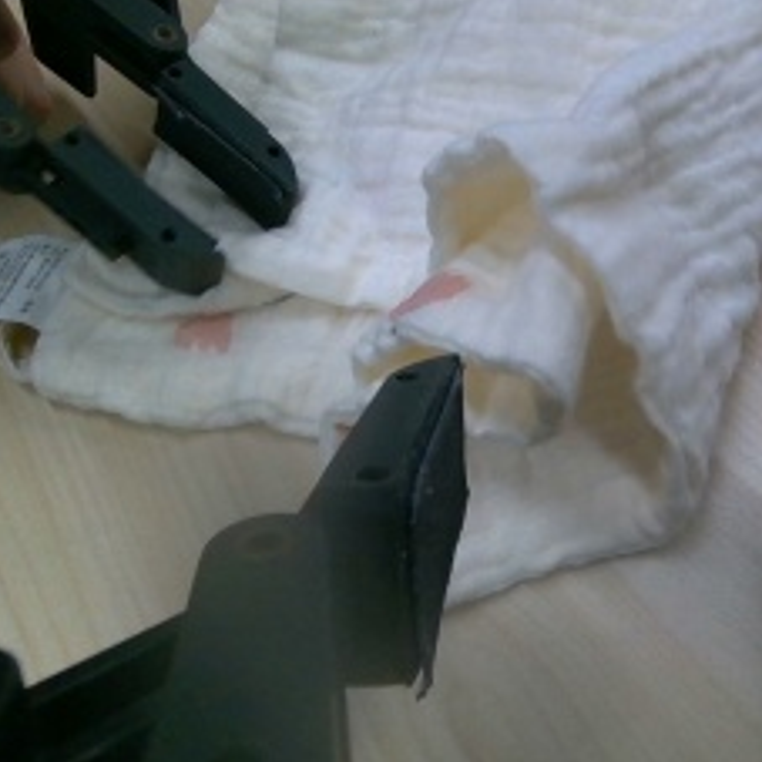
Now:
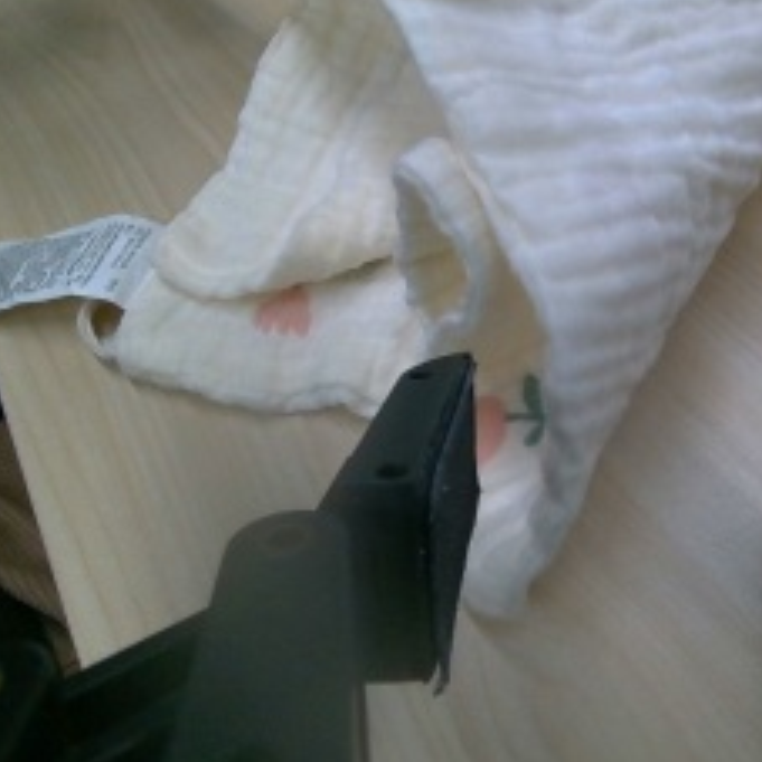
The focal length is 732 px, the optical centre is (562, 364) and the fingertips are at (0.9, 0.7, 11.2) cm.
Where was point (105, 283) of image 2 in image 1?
[20, 305]
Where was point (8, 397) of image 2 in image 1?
out of view
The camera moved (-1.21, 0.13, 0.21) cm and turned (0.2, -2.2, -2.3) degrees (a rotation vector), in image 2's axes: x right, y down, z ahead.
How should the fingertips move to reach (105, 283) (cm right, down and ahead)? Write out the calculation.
In image 1: (20, 305)
Lens distortion: small
Corrected for the turn = (20, 305) rotated by (-0.2, 2.2, 2.3) degrees = (65, 289)
Parallax in x = 65 - 105 = -40 px
Pixels from centre = 65 - 562 = -497 px
Depth = (focal length · move right - pixels from centre · move ahead) / parallax = (732 · (-1.21) - (-497) · 0.21) / (-40) = (-885.72 - (-104.37)) / (-40) = -781.35 / (-40) = 19.5 cm
Right of the camera = (x - centre x) · depth / focal length = (105 - 562) · 19.5 / 732 = -12.2 cm
Down from the camera = (y - centre y) · depth / focal length = (283 - 364) · 19.5 / 732 = -2.2 cm
Offset = (right, down, depth) - fingertips = (-12.2, -2.2, 19.5) - (0.9, 0.7, 11.2) = (-13.1, -2.9, 8.3) cm
Between the fingers? no
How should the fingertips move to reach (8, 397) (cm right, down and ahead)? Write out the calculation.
In image 1: out of view, so can't triangulate
Depth ≈ 19.0 cm
Right of the camera = (x - centre x) · depth / focal length = (8 - 562) · 19.0 / 732 = -14.4 cm
Down from the camera = (y - centre y) · depth / focal length = (397 - 364) · 19.0 / 732 = 0.9 cm
Offset = (right, down, depth) - fingertips = (-14.4, 0.9, 19.0) - (0.9, 0.7, 11.2) = (-15.3, 0.2, 7.8) cm
Between the fingers? no
